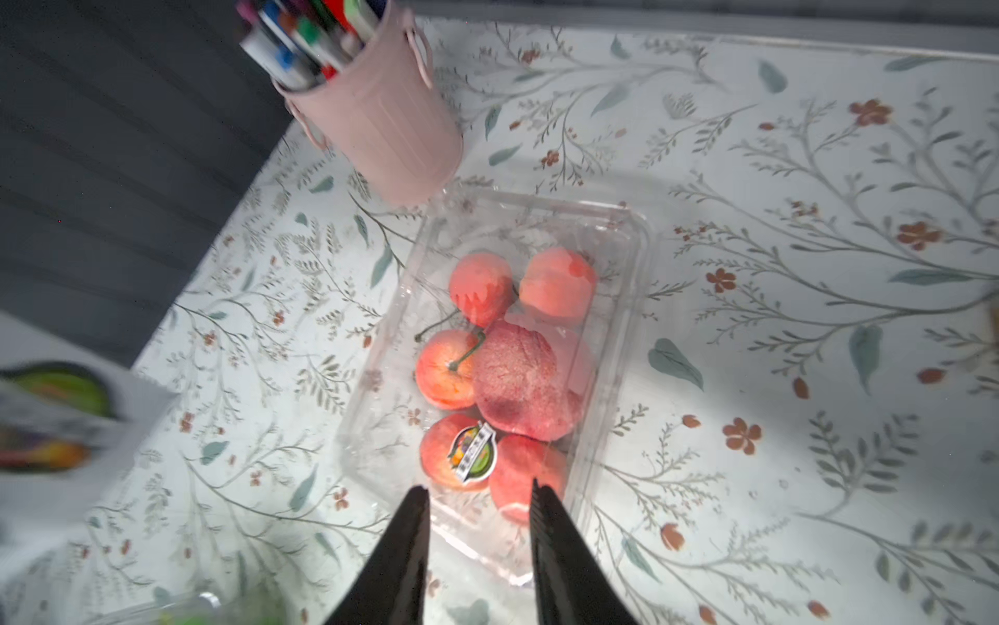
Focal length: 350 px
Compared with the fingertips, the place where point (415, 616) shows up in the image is lower.
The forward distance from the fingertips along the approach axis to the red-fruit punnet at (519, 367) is 8cm.
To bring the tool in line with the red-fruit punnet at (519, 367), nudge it right.
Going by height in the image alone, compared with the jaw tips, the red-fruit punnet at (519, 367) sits higher.
